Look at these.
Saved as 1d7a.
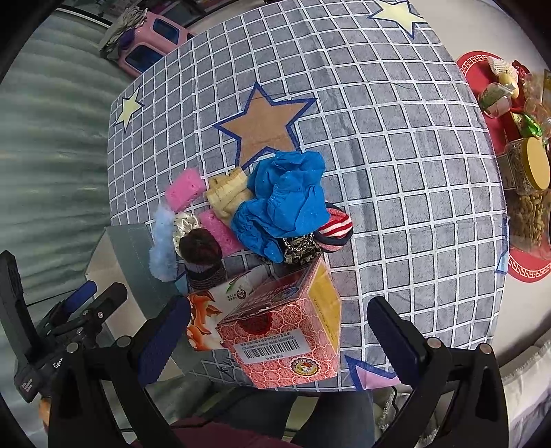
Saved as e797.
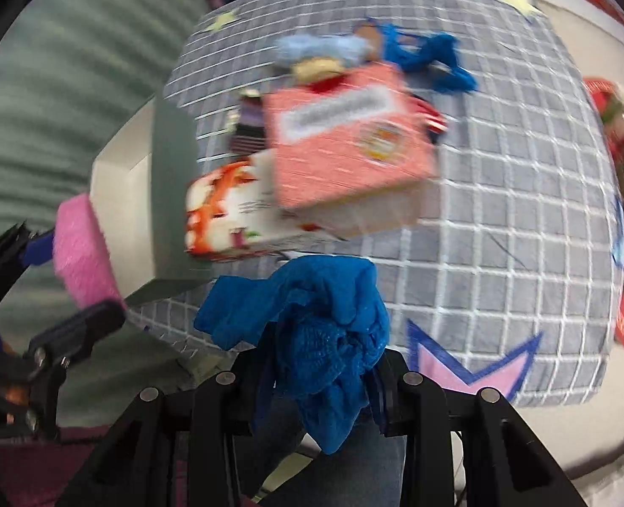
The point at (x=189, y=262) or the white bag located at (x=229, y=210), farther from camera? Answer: The point at (x=189, y=262).
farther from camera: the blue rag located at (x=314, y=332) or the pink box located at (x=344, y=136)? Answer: The pink box.
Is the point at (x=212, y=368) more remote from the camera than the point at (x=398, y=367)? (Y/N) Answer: Y.
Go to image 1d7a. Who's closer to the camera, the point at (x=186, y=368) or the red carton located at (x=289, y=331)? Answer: The red carton located at (x=289, y=331).
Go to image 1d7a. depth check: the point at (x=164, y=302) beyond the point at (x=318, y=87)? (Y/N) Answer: Y.
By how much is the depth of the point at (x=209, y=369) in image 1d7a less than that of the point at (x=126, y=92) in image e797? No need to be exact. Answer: 263 mm.
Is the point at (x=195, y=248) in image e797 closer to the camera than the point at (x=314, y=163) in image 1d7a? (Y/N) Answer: N.
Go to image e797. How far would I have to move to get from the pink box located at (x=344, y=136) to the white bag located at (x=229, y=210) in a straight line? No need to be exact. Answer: 153 mm.
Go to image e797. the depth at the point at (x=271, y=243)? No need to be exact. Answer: 235 mm.
